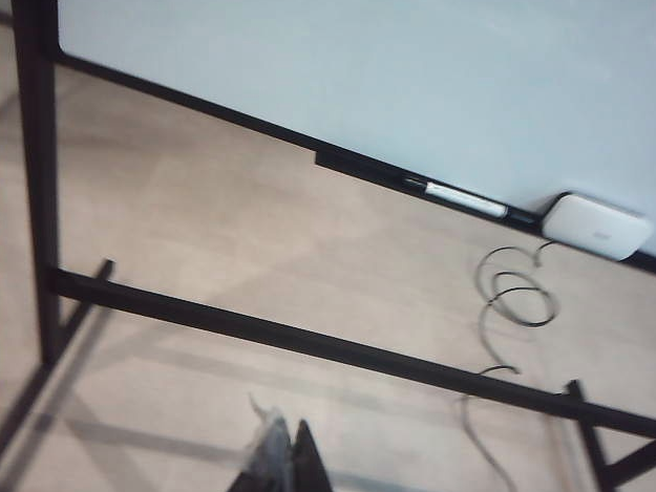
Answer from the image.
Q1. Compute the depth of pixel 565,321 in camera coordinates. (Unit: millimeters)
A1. 1645 mm

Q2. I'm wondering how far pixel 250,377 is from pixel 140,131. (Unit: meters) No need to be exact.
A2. 1.01 m

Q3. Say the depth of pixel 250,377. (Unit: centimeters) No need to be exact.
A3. 111 cm

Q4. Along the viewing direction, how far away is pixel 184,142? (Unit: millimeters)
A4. 1701 mm

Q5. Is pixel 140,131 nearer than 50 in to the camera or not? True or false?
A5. false

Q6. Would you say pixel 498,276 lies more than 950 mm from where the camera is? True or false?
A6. true

